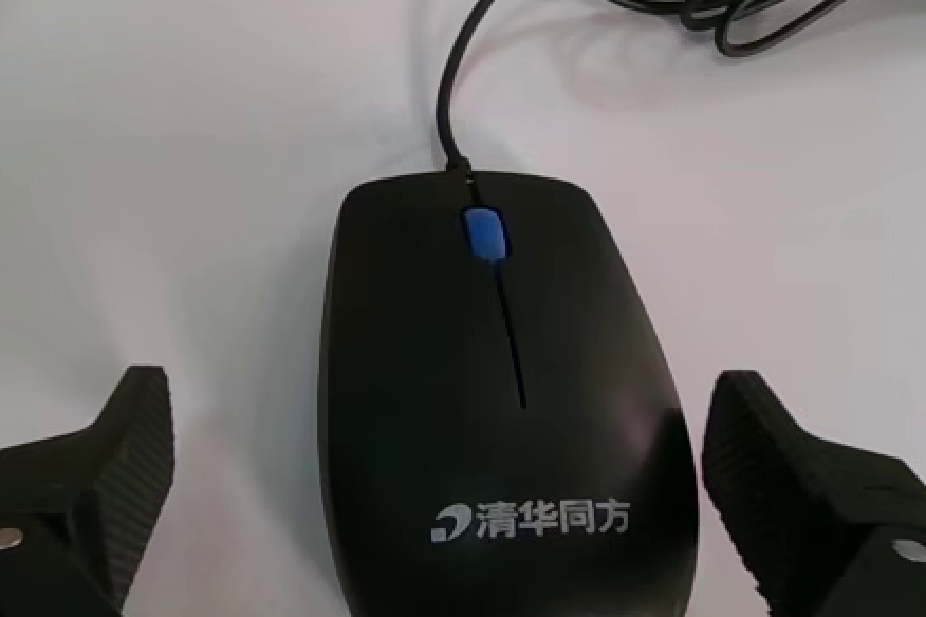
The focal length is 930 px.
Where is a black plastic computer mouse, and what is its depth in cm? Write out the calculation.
Location: (499, 429)
Edges: (322, 479), (688, 443)
Size in pixels = √((688 - 322)² + (479 - 443)²) = 368 px
Actual size ≈ 6.0 cm
Depth = focal length · actual size / size in pixels = 930 · 6.0 / 368 = 15.2 cm
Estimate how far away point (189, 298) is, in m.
0.188
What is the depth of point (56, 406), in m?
0.176
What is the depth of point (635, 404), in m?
0.150
